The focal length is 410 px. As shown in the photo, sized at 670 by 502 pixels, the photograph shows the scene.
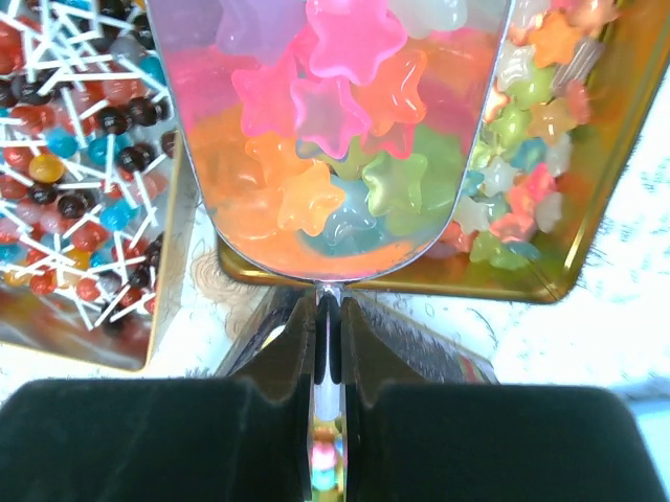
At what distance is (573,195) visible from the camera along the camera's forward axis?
19.9 cm

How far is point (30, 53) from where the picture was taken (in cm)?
17.5

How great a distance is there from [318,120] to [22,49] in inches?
6.66

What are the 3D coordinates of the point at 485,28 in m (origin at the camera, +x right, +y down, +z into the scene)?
(0.030, -0.046, 0.082)

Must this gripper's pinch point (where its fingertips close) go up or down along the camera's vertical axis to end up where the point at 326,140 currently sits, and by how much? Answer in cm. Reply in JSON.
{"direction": "up", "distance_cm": 4.6}

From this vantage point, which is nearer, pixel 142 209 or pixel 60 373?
pixel 142 209

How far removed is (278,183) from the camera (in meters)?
0.103

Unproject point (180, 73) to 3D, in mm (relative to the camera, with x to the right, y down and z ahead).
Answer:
(-33, -39, 87)

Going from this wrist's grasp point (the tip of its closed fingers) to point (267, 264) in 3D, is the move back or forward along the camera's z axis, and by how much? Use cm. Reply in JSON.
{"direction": "back", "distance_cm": 3.8}

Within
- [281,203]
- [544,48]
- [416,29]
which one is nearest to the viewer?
[416,29]

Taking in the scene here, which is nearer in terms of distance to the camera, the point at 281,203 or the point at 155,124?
the point at 281,203

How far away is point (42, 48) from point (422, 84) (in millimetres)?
172

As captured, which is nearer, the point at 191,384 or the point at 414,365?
the point at 191,384

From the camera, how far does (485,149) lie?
205mm

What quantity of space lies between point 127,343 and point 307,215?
0.196 meters

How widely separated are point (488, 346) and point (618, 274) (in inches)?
3.60

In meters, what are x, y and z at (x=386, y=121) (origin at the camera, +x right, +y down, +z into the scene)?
(0.012, -0.031, 0.095)

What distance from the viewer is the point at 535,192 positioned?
0.701ft

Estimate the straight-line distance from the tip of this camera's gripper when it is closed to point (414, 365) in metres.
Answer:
0.094

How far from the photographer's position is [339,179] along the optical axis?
10.3cm

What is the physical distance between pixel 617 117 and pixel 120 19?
21.8cm

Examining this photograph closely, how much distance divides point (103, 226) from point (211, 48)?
0.586 feet

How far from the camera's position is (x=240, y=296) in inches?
10.27

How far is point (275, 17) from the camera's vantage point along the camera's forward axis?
8.0cm

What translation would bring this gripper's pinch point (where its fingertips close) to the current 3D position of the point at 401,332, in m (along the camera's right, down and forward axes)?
(0.041, 0.027, 0.098)

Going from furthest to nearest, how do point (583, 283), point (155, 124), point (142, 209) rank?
point (583, 283), point (142, 209), point (155, 124)

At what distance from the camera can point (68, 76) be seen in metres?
0.178
